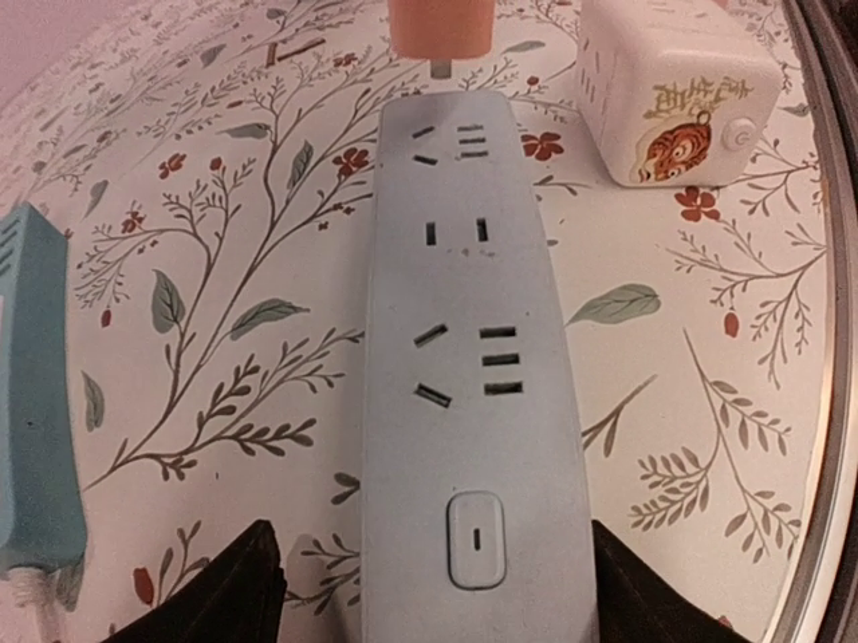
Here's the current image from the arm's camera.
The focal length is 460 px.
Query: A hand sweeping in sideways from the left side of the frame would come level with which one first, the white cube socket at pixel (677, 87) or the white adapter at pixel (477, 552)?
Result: The white adapter
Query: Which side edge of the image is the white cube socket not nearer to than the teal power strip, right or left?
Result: Left
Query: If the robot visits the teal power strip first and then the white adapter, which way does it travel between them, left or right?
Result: Right
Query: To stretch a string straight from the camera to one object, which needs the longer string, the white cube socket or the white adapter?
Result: The white cube socket
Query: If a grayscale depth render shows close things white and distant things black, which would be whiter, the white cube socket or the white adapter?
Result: The white adapter
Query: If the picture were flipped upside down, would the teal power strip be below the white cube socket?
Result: No
